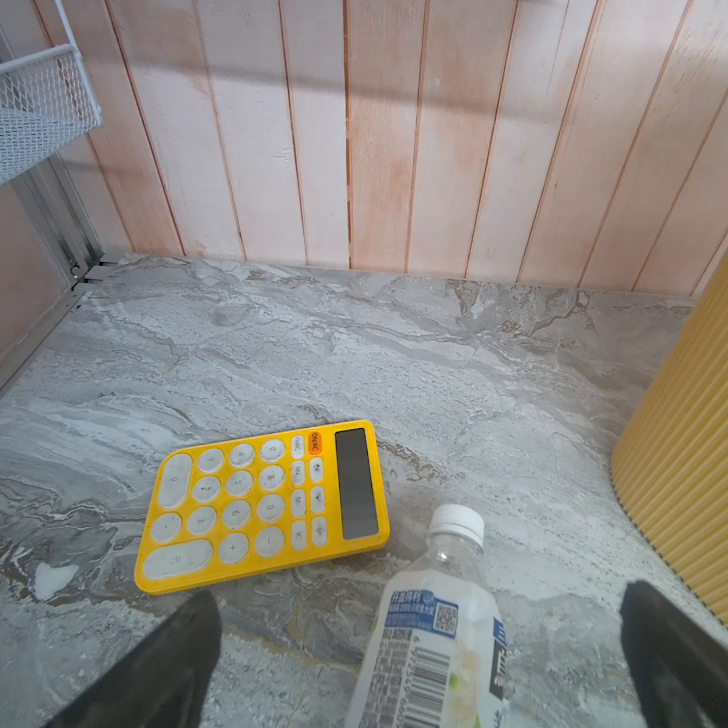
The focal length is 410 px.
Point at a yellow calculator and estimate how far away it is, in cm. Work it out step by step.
Location: (260, 504)
Edges: (241, 439), (267, 571)
Size in the image = √((267 - 241)² + (571 - 439)²) = 135 px
Physical size ≈ 8.3 cm
Depth = focal length · physical size / size in the image = 410 · 8.3 / 135 = 25.2 cm
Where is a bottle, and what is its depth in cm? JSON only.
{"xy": [430, 680], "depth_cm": 15.7}
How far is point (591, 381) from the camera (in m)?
0.36
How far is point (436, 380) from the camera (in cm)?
34.3
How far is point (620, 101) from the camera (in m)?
0.37
